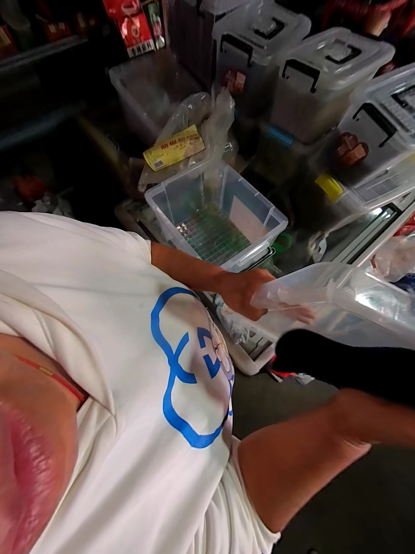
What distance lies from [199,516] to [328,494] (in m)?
2.019

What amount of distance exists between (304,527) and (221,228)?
2083 millimetres

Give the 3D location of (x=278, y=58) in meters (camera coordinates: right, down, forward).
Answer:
(0.196, -0.605, 0.514)

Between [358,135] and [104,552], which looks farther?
[358,135]

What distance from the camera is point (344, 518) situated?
4.022 ft

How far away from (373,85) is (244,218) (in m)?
0.425

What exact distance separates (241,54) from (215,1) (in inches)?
9.09

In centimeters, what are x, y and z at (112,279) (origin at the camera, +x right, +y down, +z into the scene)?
(-11.5, 0.3, 22.5)

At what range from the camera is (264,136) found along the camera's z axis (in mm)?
648

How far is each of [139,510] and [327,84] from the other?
818mm

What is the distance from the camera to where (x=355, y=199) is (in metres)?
0.544

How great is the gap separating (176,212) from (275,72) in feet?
1.685

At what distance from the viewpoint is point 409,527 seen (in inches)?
41.58

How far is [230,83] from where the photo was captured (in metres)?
0.600

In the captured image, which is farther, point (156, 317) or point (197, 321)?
point (197, 321)

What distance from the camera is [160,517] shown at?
0.547 ft

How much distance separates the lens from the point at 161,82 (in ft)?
2.552

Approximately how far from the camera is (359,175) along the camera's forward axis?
521mm

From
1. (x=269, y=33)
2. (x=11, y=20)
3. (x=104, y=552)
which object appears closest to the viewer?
(x=104, y=552)

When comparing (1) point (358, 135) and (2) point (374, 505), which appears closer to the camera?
(1) point (358, 135)

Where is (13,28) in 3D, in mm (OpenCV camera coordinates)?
(-1040, -1331, 993)

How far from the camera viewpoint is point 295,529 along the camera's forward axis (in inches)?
51.21

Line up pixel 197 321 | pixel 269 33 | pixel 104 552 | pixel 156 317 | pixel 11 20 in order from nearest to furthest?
pixel 104 552
pixel 156 317
pixel 197 321
pixel 269 33
pixel 11 20
